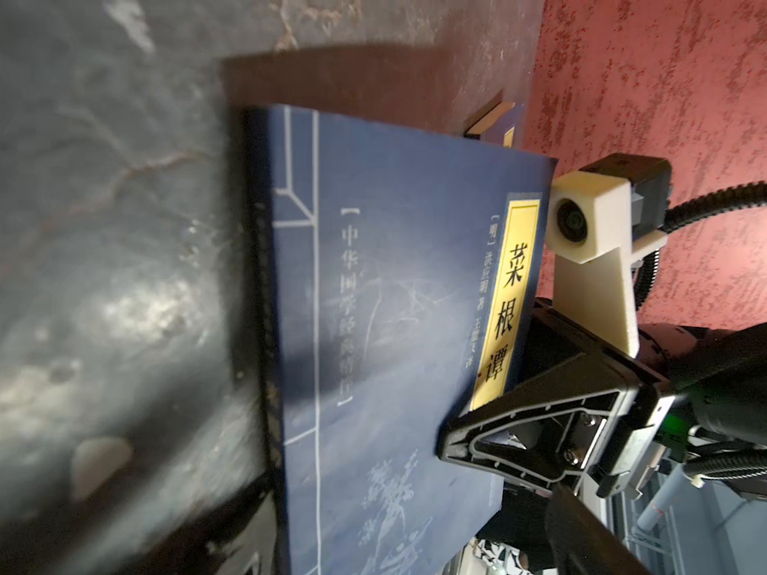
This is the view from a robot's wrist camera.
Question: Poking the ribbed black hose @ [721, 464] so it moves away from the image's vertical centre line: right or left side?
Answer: left

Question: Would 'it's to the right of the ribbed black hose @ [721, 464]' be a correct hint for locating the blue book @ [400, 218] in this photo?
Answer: no

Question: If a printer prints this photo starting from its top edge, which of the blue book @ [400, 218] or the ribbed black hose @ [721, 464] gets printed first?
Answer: the blue book

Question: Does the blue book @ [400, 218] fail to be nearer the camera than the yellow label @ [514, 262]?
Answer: no

